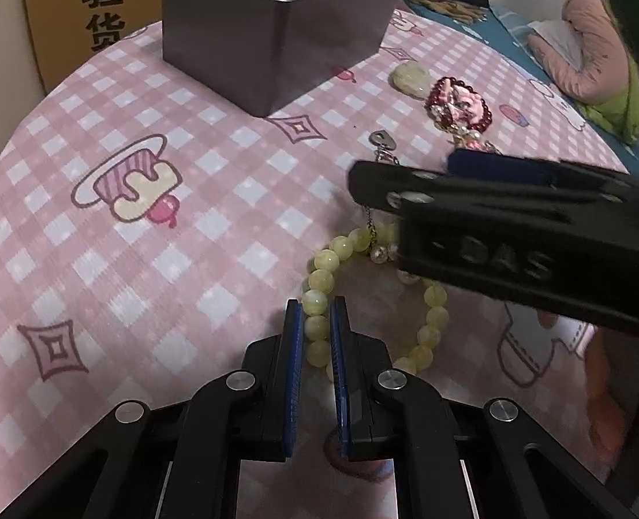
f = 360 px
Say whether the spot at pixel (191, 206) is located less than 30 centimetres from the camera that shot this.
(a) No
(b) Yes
b
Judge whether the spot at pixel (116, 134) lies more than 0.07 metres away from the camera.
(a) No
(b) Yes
b
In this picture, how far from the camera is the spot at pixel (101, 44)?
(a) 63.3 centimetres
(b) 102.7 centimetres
a
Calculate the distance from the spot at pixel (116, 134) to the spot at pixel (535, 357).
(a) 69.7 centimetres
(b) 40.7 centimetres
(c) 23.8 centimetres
c
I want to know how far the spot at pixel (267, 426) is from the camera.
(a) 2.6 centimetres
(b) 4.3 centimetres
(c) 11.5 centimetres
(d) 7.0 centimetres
d
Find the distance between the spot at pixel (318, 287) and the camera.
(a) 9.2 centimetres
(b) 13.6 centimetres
b
